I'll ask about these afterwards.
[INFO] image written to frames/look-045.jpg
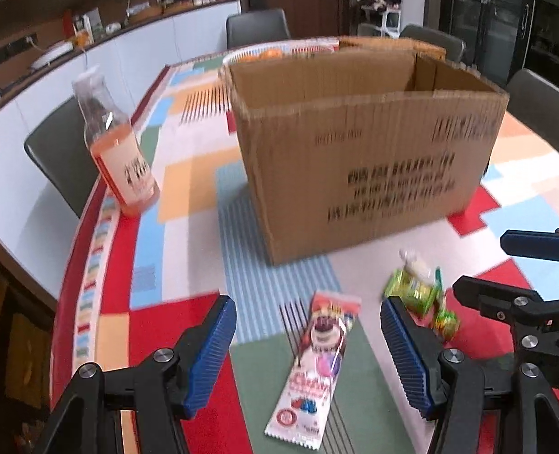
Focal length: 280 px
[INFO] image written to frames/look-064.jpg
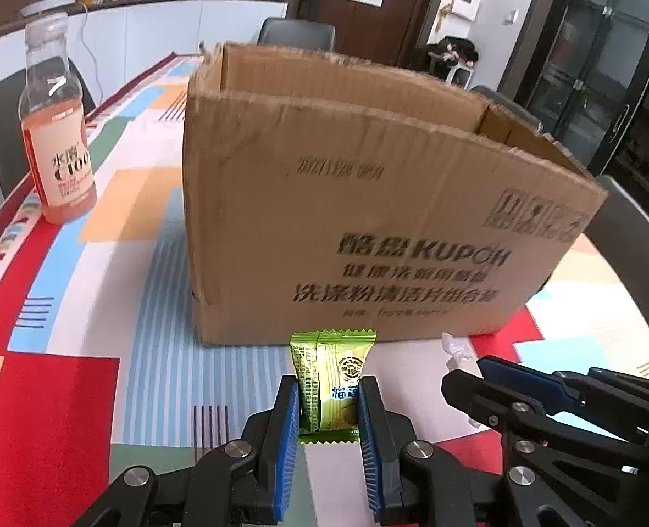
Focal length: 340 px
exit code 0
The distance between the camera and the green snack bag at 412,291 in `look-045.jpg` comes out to 21cm.
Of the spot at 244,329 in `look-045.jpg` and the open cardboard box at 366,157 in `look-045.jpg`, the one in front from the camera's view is the open cardboard box at 366,157 in `look-045.jpg`.
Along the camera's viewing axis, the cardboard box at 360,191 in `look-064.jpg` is 13cm out.
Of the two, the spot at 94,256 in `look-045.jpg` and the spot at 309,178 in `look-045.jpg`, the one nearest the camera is the spot at 309,178 in `look-045.jpg`.
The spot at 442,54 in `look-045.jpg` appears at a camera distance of 52cm.
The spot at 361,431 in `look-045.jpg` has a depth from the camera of 16cm.
